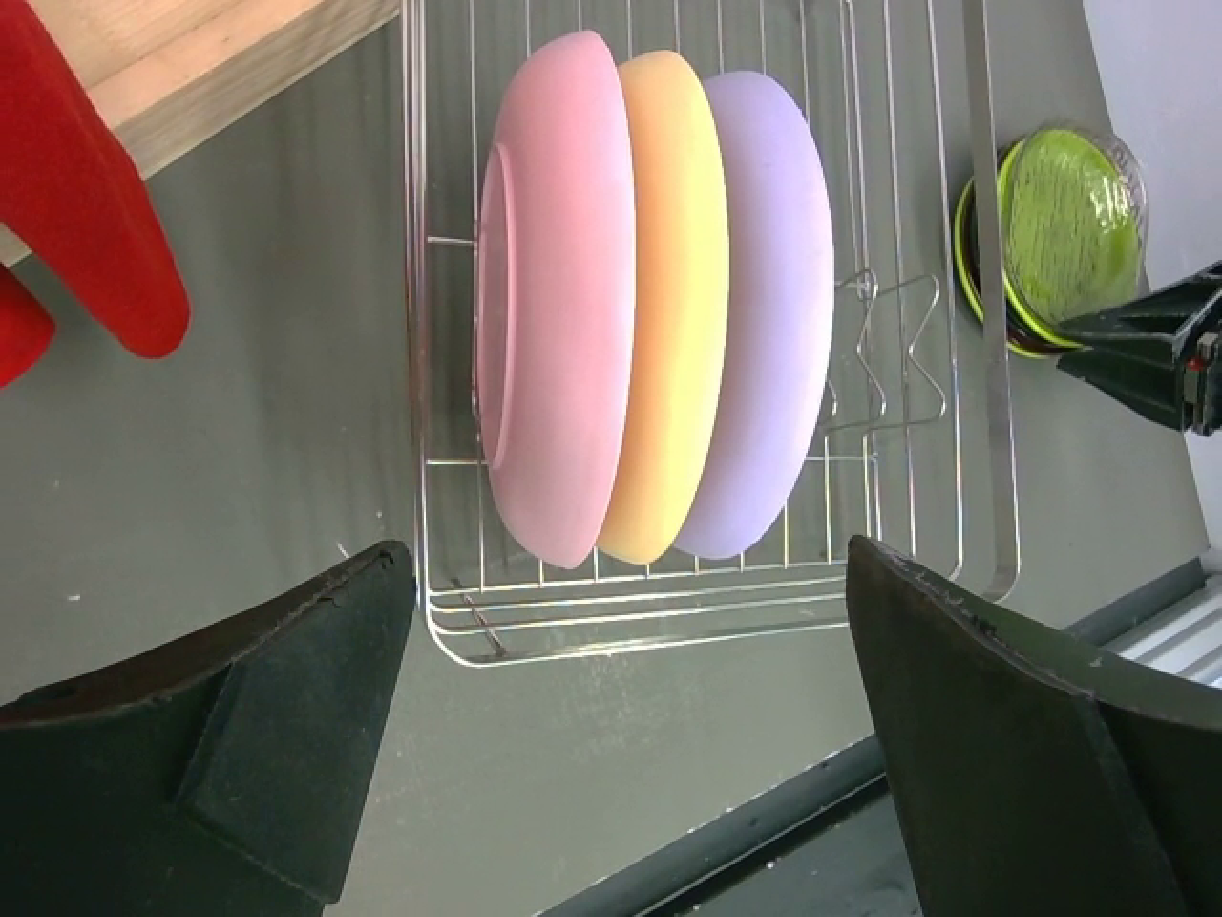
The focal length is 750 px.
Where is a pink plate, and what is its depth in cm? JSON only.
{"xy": [558, 214], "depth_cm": 20.8}
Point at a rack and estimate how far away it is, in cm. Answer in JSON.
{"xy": [884, 476], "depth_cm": 50.1}
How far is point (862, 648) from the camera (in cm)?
13.9
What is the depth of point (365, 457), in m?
0.369
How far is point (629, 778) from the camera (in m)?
0.415
